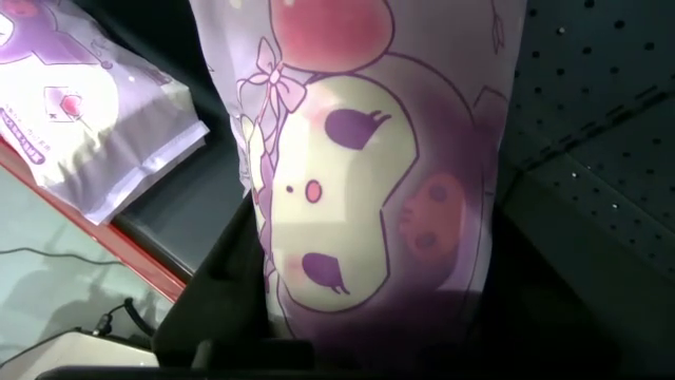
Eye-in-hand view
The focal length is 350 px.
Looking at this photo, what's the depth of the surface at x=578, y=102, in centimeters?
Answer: 29.0 centimeters
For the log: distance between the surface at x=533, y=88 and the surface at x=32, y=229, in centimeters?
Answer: 125.8 centimeters
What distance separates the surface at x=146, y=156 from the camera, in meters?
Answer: 0.240 meters
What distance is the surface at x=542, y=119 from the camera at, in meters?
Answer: 0.318 meters
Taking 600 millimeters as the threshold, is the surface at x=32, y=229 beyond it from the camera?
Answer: Yes
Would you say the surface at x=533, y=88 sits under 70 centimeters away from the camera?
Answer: Yes
